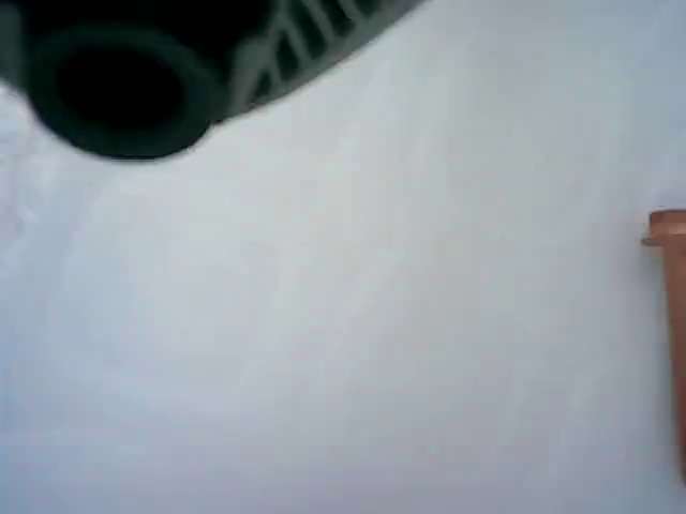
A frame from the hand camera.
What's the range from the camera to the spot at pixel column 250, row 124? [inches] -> The depth is 10.8 inches.
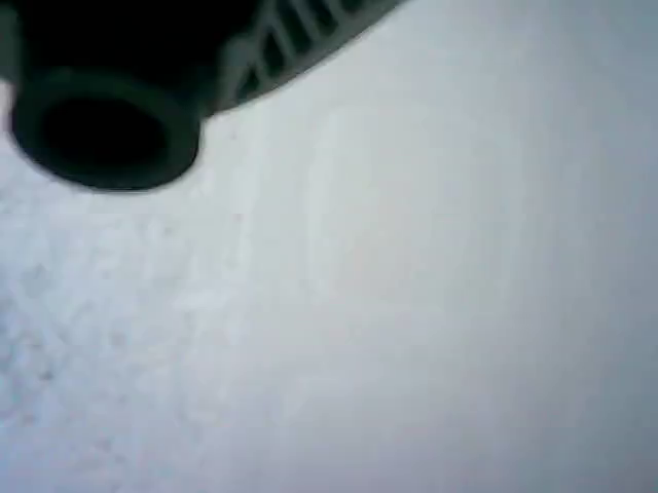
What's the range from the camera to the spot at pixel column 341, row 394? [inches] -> The depth is 10.8 inches.
